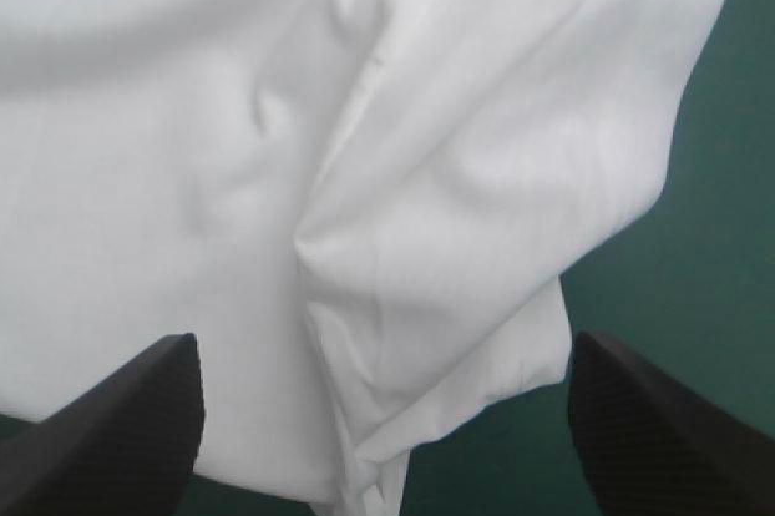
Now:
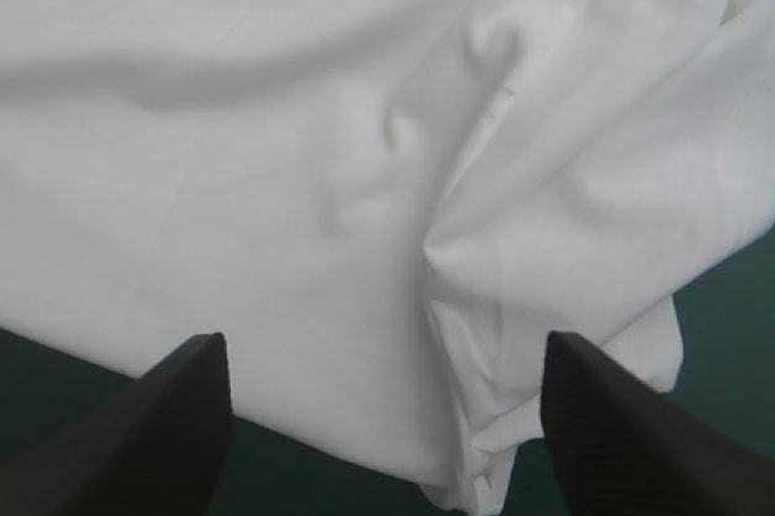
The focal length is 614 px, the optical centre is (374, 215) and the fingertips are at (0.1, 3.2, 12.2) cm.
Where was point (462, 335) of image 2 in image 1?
[341, 338]
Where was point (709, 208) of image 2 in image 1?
[590, 185]
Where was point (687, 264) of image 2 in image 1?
[568, 247]
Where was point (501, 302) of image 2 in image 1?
[378, 298]
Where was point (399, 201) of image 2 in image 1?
[273, 191]
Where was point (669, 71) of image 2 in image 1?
[544, 35]
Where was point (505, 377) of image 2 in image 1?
[387, 380]
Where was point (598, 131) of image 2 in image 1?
[474, 104]
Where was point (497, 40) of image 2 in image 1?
[364, 3]
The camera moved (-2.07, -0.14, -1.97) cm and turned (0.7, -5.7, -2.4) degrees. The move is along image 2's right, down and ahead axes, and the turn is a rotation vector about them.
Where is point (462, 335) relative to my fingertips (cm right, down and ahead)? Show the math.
Same point in image 1: (341, 338)
Lens distortion: small
Without the rotation = (341, 338) rotated by (-0.7, 5.7, 2.4) degrees = (397, 346)
Parallax in x = 397 - 462 = -65 px
Pixels from centre = 397 - 374 = 23 px
Depth = (focal length * move right - pixels from centre * move ahead) / parallax = (614 * (-2.07) - 23 * (-1.97)) / (-65) = (-1270.98 - (-45.31)) / (-65) = -1225.67 / (-65) = 18.9 cm
Right of the camera = (x - centre x) * depth / focal length = (462 - 374) * 18.9 / 614 = 2.7 cm
Down from the camera = (y - centre y) * depth / focal length = (335 - 215) * 18.9 / 614 = 3.7 cm
From the fingertips = (right, down, depth) - fingertips = (2.7, 3.7, 18.9) - (0.1, 3.2, 12.2) = (2.6, 0.5, 6.7) cm
Between the fingers? no
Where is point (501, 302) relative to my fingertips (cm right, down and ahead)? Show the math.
Same point in image 1: (378, 298)
Lens distortion: small
Without the rotation = (378, 298) rotated by (-0.7, 5.7, 2.4) degrees = (436, 308)
Parallax in x = 436 - 501 = -65 px
Pixels from centre = 436 - 374 = 62 px
Depth = (focal length * move right - pixels from centre * move ahead) / parallax = (614 * (-2.07) - 62 * (-1.97)) / (-65) = (-1270.98 - (-122.14)) / (-65) = -1148.84 / (-65) = 17.7 cm
Right of the camera = (x - centre x) * depth / focal length = (501 - 374) * 17.7 / 614 = 3.7 cm
Down from the camera = (y - centre y) * depth / focal length = (302 - 215) * 17.7 / 614 = 2.5 cm
From the fingertips = (right, down, depth) - fingertips = (3.7, 2.5, 17.7) - (0.1, 3.2, 12.2) = (3.6, -0.7, 5.5) cm
Between the fingers? no
